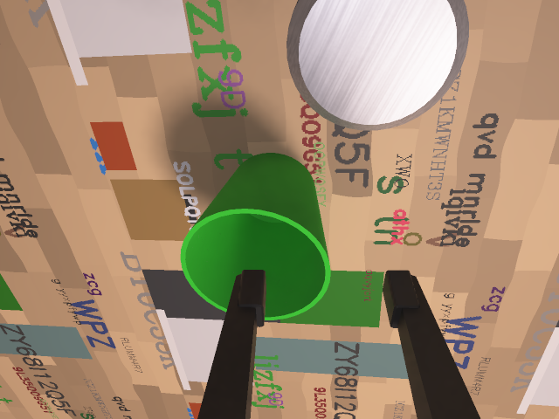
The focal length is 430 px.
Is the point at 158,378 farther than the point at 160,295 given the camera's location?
Yes

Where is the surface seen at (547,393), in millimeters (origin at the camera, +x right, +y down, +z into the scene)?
(261, 179, 423)

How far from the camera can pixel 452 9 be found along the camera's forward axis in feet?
0.386

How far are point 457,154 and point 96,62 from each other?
9.54 inches

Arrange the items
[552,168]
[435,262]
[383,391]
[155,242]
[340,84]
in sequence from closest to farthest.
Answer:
[340,84] < [552,168] < [435,262] < [155,242] < [383,391]

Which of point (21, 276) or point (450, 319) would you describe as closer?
point (450, 319)

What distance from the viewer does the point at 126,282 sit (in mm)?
401

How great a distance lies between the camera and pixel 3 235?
38.4 cm

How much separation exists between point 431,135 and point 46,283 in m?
0.367

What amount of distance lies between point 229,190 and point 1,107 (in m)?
0.185

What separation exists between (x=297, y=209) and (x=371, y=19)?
0.435 feet

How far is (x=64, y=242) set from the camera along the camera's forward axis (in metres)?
0.380

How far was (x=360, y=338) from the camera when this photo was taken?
1.338 feet

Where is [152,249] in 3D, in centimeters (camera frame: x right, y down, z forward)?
(-10.9, 3.4, 37.2)

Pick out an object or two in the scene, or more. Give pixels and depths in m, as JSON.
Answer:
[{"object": "cup", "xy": [261, 237], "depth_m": 0.322}, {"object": "can", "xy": [376, 58], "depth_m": 0.127}]

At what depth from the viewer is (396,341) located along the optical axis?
0.405 m

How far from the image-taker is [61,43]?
275 mm

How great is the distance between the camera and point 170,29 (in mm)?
261
